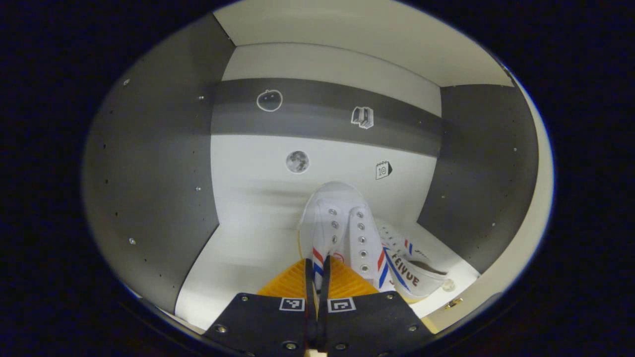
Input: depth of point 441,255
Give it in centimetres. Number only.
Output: 22.7
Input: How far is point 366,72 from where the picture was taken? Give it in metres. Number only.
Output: 0.251
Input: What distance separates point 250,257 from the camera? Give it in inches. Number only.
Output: 8.9
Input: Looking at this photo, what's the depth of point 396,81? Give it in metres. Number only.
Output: 0.264
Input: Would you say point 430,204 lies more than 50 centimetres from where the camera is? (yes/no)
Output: no
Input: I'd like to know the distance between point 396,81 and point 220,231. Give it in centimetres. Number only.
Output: 54.4
